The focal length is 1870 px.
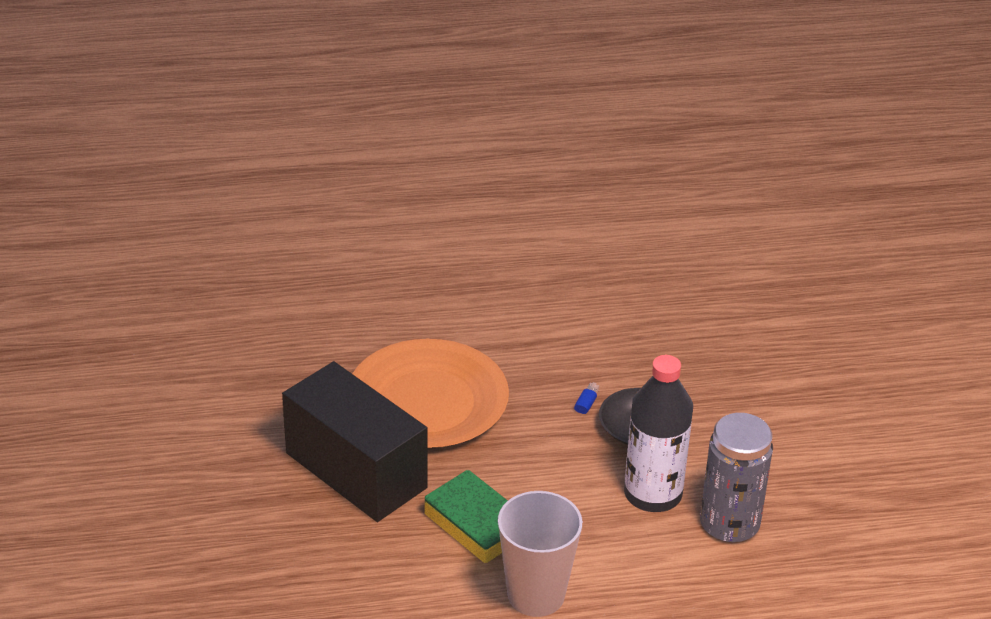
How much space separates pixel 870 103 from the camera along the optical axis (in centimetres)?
275.4

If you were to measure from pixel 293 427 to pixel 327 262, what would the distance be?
0.372m

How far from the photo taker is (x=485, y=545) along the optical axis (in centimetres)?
201.7

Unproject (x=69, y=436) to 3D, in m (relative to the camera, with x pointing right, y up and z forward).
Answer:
(-0.496, -0.147, 2.174)

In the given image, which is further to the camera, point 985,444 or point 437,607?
point 985,444

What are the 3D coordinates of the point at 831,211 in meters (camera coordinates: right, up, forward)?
(0.458, 0.133, 2.545)

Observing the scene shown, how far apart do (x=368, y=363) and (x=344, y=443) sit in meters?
0.226

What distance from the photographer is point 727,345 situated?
232.5 centimetres

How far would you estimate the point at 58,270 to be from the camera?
2410 millimetres

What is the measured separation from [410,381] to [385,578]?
0.315 metres

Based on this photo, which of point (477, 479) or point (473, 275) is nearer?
point (477, 479)

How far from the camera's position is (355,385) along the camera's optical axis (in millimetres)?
2109

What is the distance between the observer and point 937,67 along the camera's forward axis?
283.4 centimetres

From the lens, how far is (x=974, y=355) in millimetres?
2321

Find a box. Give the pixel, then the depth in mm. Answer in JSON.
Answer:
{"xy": [355, 440], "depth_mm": 2040}

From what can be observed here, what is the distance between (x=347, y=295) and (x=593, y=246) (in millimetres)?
338

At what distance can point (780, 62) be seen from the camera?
283.6cm

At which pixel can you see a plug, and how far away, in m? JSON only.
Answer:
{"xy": [587, 398], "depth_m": 2.223}
